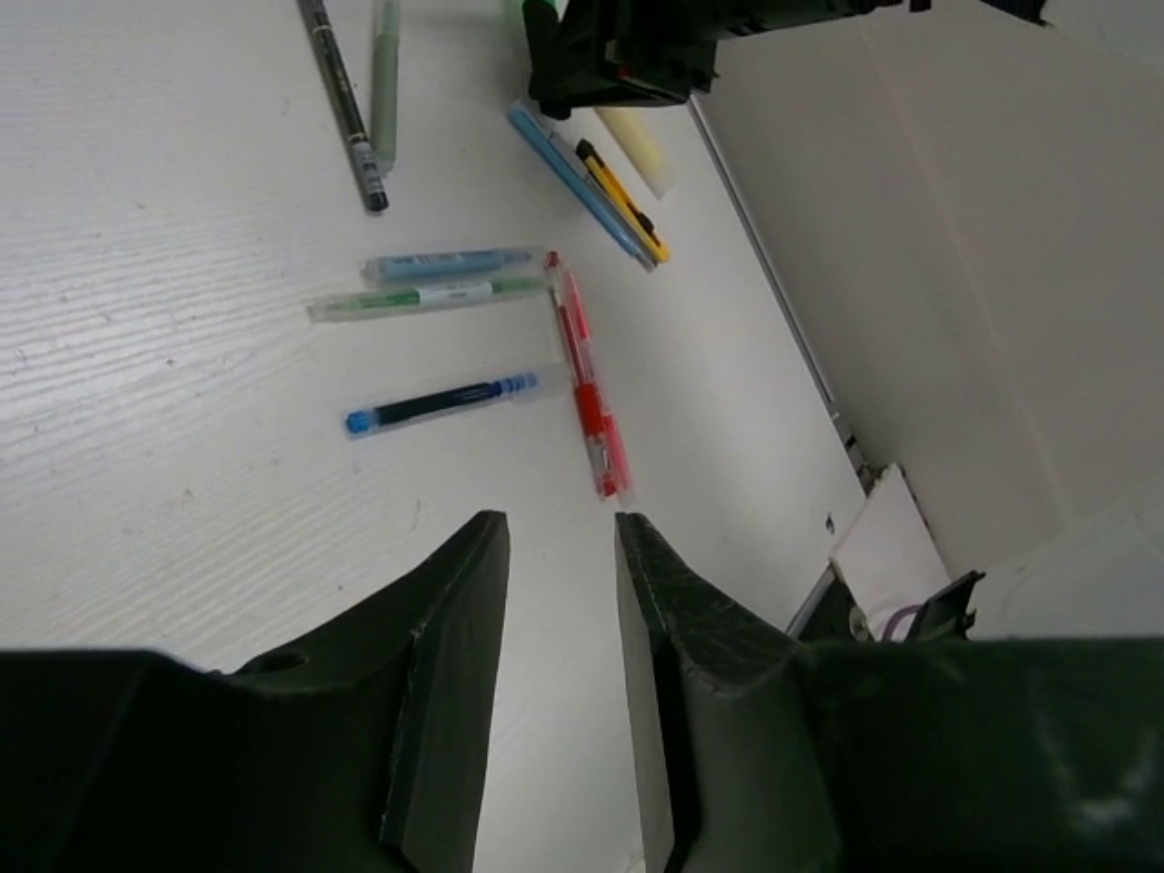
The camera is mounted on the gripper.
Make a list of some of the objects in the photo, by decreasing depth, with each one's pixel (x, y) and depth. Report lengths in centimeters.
1. pale yellow marker: [624, 124]; 51.3 cm
2. yellow pen: [584, 150]; 47.0 cm
3. light blue pen: [550, 146]; 45.0 cm
4. red pen: [601, 431]; 41.0 cm
5. green pen: [384, 97]; 36.4 cm
6. black pen: [368, 171]; 34.3 cm
7. green pen: [413, 299]; 34.3 cm
8. light blue pen: [404, 268]; 34.2 cm
9. dark blue pen: [364, 422]; 30.9 cm

